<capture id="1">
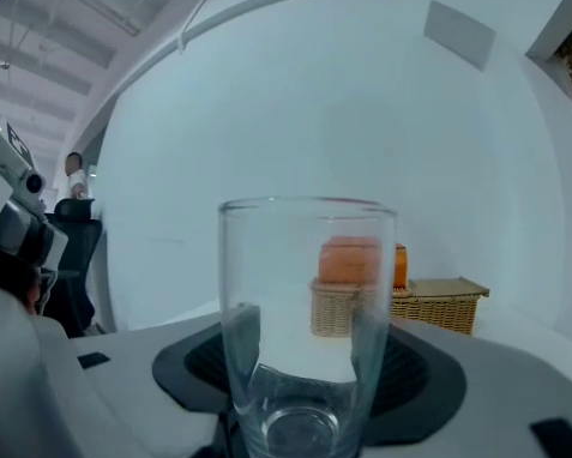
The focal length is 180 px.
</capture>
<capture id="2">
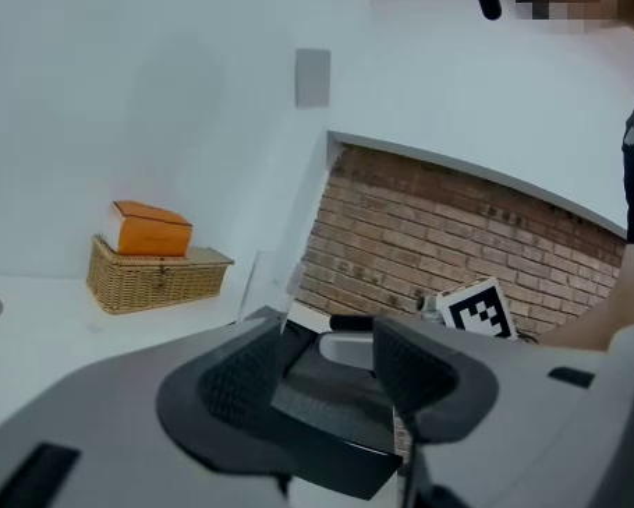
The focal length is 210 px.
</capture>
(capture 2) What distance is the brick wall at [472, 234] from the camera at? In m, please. 0.702 m
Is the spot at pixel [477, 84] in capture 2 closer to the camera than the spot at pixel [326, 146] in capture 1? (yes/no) no
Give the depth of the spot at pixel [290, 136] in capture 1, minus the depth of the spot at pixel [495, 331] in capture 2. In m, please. 0.292 m
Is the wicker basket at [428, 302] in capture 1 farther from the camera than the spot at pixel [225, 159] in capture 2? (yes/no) no
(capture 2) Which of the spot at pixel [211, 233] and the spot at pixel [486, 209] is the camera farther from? the spot at pixel [486, 209]
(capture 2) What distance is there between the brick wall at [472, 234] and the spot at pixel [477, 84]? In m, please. 0.628 m
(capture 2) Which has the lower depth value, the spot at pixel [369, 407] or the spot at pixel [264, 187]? the spot at pixel [369, 407]
